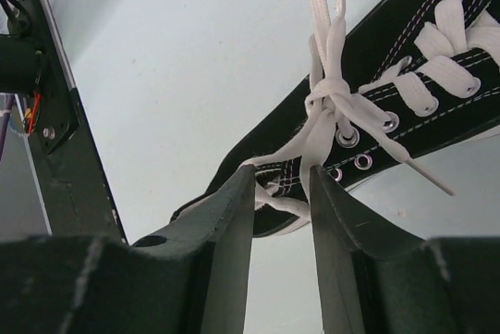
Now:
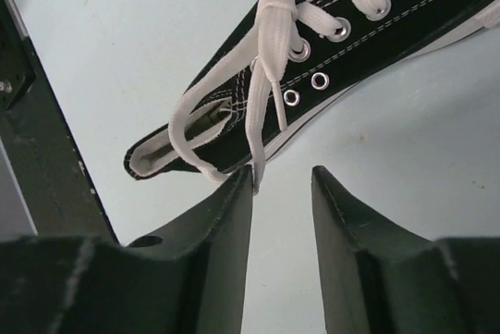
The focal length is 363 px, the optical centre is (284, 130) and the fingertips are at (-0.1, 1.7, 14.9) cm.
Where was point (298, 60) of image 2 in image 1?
[346, 146]
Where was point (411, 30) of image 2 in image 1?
[455, 124]
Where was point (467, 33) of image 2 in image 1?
out of view
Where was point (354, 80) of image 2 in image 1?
[396, 163]
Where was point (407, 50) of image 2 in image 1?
[449, 141]
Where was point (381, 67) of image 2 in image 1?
[423, 153]
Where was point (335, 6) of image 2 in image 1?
[385, 101]
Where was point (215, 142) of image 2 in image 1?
[259, 212]
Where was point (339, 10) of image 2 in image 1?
[389, 105]
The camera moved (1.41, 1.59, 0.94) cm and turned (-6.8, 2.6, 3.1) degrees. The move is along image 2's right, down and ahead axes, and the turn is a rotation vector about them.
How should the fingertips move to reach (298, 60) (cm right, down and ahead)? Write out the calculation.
Match in image 1: (346, 146)
Lens distortion: small
With the camera's turn undone = (346, 146) rotated by (6.8, -2.6, -3.1) degrees = (329, 100)
Parallax in y = 100 - 60 = 40 px
Pixels from centre = 100 - 130 = -30 px
Depth = (focal length * move down - pixels from centre * move ahead) / parallax = (363 * 1.59 - (-30) * 0.94) / 40 = (577.17 - (-28.2)) / 40 = 605.37 / 40 = 15.1 cm
Right of the camera = (x - centre x) * depth / focal length = (298 - 284) * 15.1 / 363 = 0.6 cm
Down from the camera = (y - centre y) * depth / focal length = (60 - 130) * 15.1 / 363 = -2.9 cm
From the fingertips = (right, down, depth) - fingertips = (0.6, -2.9, 15.1) - (-0.1, 1.7, 14.9) = (0.7, -4.6, 0.2) cm
Between the fingers? no
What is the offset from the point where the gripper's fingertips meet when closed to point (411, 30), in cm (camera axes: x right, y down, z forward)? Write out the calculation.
Match in image 1: (455, 124)
Lens distortion: small
With the camera's turn undone = (455, 124) rotated by (6.8, -2.6, -3.1) degrees = (435, 72)
Parallax in y = 72 - 30 = 42 px
Pixels from centre = 72 - 130 = -58 px
Depth = (focal length * move down - pixels from centre * move ahead) / parallax = (363 * 1.59 - (-58) * 0.94) / 42 = (577.17 - (-54.52)) / 42 = 631.69 / 42 = 15.0 cm
Right of the camera = (x - centre x) * depth / focal length = (411 - 284) * 15.0 / 363 = 5.2 cm
Down from the camera = (y - centre y) * depth / focal length = (30 - 130) * 15.0 / 363 = -4.1 cm
From the fingertips = (right, down, depth) - fingertips = (5.2, -4.1, 15.0) - (-0.1, 1.7, 14.9) = (5.3, -5.8, 0.1) cm
Between the fingers? no
